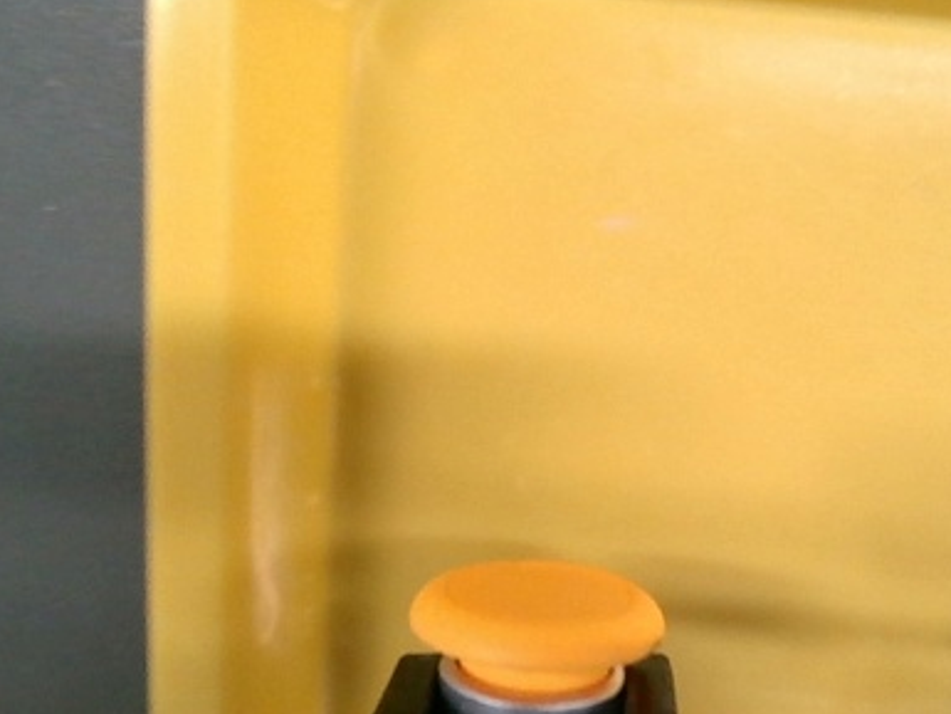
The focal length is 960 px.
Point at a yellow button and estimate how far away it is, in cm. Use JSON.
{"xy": [532, 628], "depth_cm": 13.8}
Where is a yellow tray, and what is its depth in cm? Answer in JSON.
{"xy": [806, 216], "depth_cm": 17.9}
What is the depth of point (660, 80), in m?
0.175
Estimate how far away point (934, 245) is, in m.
0.179
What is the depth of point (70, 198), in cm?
19.0
